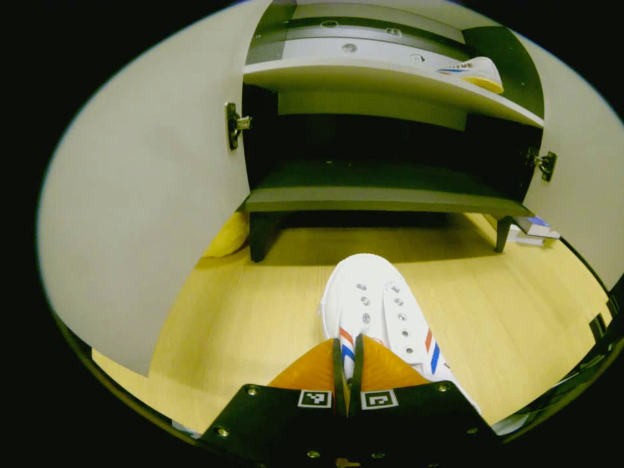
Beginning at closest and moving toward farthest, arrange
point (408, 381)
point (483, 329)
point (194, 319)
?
point (408, 381), point (483, 329), point (194, 319)

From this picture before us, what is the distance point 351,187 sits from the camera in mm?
240

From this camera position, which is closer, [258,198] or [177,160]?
[177,160]

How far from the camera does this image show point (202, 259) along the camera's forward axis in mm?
308

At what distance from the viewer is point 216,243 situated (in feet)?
0.917

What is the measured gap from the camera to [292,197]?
0.222 m

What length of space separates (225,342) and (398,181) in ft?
1.038

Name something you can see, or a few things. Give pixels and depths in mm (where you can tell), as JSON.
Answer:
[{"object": "white shoe", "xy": [373, 305]}, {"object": "wood floor", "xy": [243, 325], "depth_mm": 207}]

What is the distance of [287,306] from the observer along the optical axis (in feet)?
0.747

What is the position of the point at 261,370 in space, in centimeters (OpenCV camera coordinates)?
(-5.6, 14.9, 15.9)

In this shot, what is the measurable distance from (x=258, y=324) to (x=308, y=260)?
0.409 ft

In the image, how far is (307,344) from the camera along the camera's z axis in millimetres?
183

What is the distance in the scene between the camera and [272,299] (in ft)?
0.777

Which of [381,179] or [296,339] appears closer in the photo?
[296,339]

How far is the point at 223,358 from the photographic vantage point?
16.8 cm

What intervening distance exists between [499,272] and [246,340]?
0.368 metres

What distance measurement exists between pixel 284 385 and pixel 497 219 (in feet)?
1.235

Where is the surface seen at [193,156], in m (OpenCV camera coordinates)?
(-0.090, -0.063, 0.126)
